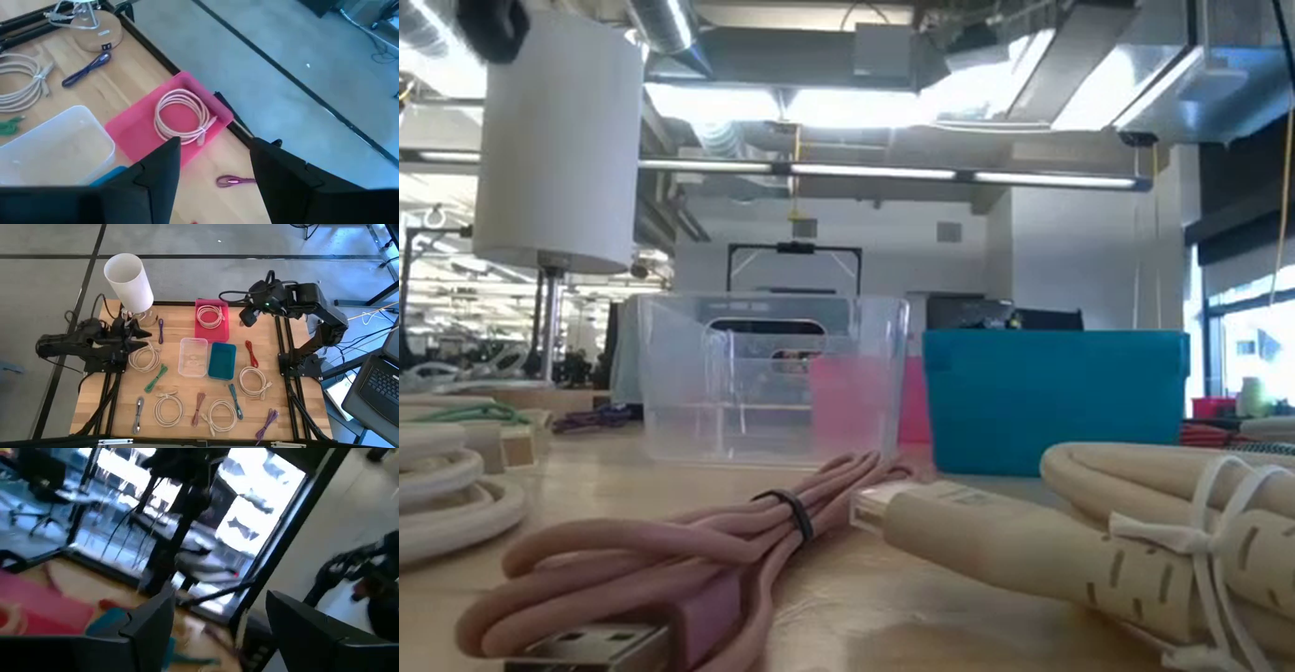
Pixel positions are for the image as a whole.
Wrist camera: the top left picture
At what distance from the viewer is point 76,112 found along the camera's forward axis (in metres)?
0.437

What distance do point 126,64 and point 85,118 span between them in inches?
8.16

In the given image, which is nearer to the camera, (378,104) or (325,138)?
(325,138)

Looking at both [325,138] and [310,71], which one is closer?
[325,138]

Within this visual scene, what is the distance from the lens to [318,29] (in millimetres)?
2249

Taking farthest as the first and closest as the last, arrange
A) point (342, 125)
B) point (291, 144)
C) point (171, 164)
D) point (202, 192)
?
point (342, 125) > point (291, 144) > point (202, 192) > point (171, 164)

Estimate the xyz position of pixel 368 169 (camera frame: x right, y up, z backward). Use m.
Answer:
(1.340, -0.457, -1.581)

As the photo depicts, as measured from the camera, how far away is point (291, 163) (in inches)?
2.92

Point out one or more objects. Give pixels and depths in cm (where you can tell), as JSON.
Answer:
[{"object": "cream cable coil", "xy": [181, 115]}, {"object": "pink bin", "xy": [134, 134], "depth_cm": 50.7}]

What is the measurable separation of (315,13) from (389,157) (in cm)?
169.1

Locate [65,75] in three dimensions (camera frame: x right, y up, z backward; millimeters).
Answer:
(-358, 96, -543)

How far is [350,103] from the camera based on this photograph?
184.9 centimetres

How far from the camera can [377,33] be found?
2.399 metres

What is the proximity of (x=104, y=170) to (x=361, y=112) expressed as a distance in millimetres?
2189

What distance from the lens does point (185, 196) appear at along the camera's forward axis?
46.7cm

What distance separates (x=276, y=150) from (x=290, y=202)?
0.023 metres

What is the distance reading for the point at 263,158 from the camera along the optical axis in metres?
0.089

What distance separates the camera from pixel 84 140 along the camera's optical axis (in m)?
0.478
